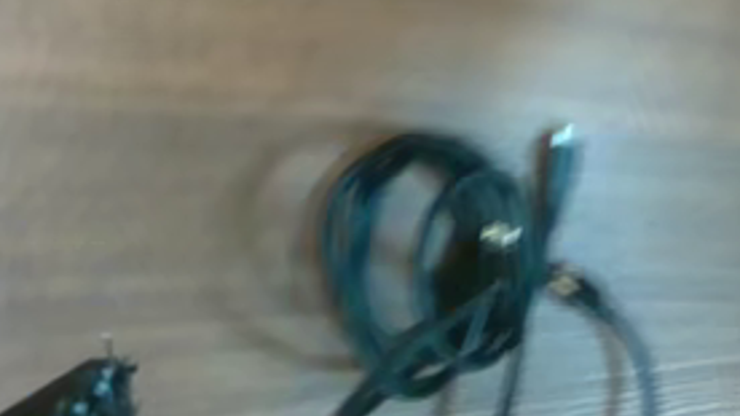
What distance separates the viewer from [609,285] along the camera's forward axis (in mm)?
423

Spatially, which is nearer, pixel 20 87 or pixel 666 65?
pixel 20 87

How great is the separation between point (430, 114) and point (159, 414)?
15.6 centimetres

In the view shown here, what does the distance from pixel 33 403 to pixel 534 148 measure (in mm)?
328

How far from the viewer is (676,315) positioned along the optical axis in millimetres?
447

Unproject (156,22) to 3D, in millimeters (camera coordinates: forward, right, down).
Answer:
(313, -75, -66)

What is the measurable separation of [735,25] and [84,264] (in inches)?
13.17

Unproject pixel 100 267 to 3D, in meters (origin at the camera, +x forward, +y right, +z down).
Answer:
(0.320, -0.094, 0.020)

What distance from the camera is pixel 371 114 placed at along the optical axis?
35.5 centimetres

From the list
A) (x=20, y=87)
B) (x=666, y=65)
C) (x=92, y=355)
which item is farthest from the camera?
(x=666, y=65)

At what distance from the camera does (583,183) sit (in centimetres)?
40.7

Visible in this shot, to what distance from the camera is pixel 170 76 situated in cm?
31.9

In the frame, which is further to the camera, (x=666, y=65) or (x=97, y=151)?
(x=666, y=65)

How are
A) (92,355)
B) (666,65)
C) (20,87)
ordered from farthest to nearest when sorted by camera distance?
(666,65) → (92,355) → (20,87)

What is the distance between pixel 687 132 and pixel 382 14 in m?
0.18

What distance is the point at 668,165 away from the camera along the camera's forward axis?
0.43 meters

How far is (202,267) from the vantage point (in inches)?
13.22

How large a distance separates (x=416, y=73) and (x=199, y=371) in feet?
0.47

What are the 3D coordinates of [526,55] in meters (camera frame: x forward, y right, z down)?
(0.383, 0.071, -0.069)

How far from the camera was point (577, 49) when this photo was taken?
394 mm

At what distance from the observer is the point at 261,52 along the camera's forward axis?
331 mm

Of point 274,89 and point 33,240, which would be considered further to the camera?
point 274,89

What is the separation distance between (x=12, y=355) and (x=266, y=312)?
3.50 inches
